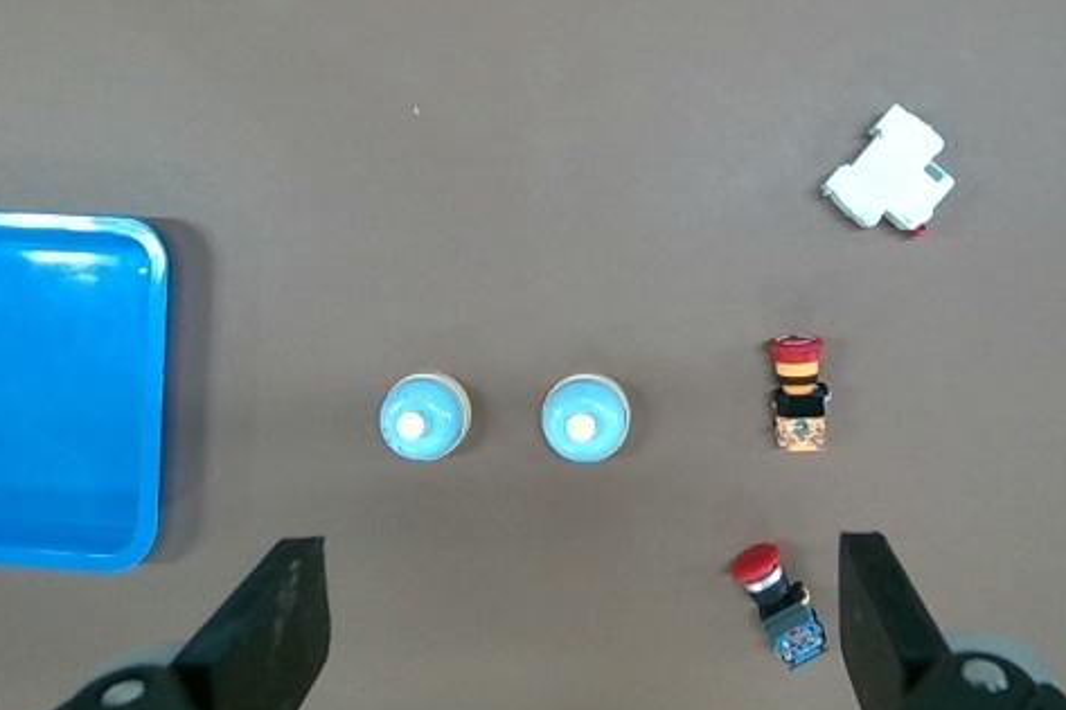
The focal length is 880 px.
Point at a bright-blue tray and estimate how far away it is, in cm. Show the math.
Position in the image: (37, 307)
Edge pixels: (31, 565), (42, 216)
Size in pixels = sqrt((42 - 31)^2 + (565 - 216)^2) = 349 px
Actual size: about 26.1 cm
Depth = focal length * actual size / size in pixels = 880 * 26.1 / 349 = 65.8 cm
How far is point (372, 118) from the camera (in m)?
0.66
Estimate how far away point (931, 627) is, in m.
0.12
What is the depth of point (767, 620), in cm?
60.4
